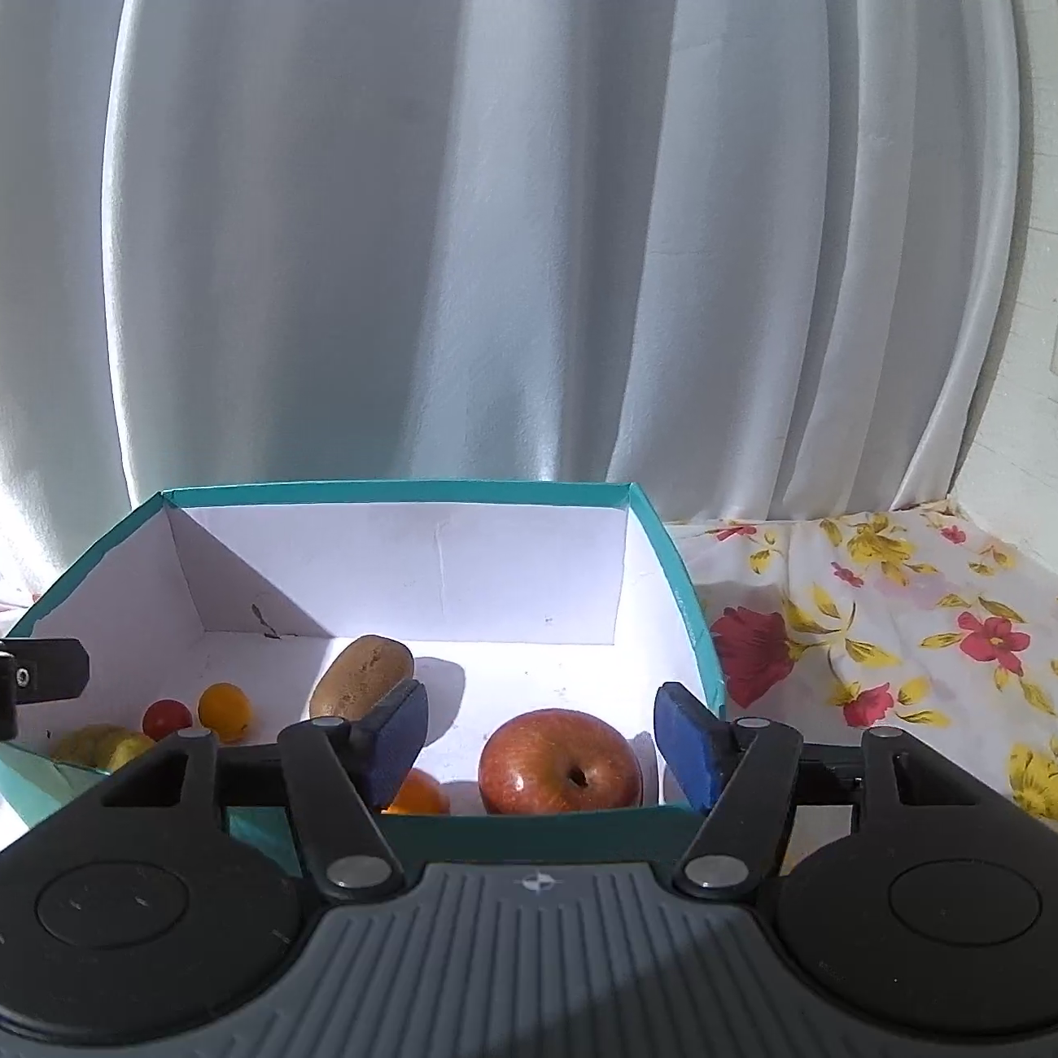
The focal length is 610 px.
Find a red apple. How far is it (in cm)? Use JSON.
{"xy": [545, 762], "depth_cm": 22.8}
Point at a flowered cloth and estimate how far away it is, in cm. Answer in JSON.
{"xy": [907, 618], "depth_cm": 37.9}
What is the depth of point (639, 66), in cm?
28.9
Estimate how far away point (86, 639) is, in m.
0.248
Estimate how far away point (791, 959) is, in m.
0.043
